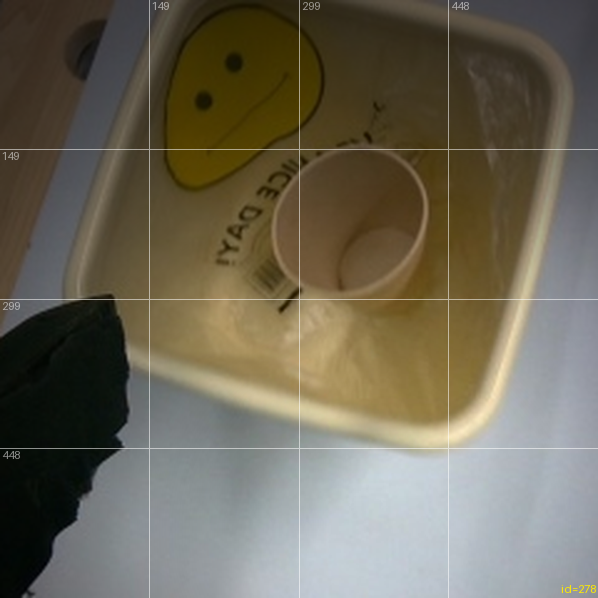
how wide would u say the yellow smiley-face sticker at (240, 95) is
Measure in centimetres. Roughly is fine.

Close to 7cm.

